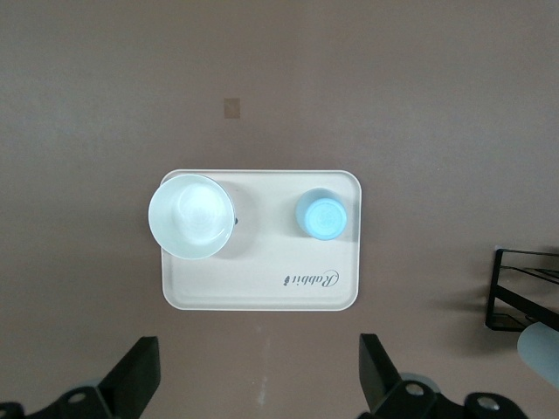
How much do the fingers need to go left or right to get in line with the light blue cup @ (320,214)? 0.059 meters to the right.
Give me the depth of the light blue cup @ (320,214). 0.435 meters.
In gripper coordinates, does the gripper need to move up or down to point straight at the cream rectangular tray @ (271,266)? Down.
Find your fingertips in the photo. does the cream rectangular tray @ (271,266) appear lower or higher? Higher.
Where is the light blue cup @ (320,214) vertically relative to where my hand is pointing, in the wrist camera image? 0.037 meters up.
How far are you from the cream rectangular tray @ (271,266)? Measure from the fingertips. 0.373 meters.
